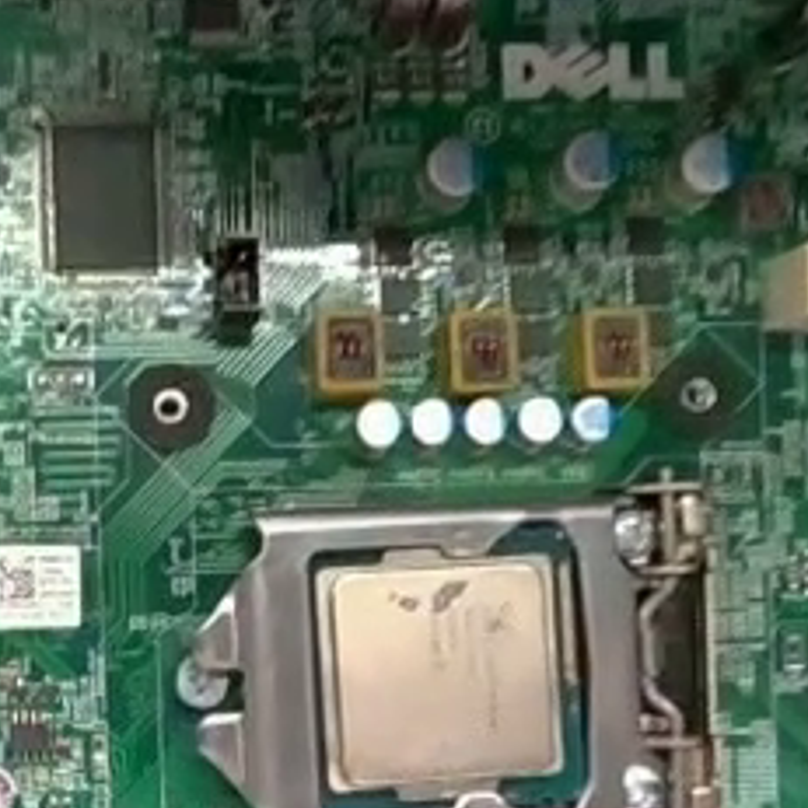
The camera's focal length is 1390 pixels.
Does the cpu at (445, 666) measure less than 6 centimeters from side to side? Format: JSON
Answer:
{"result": true}
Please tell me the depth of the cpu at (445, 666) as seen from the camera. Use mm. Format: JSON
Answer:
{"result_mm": 191}
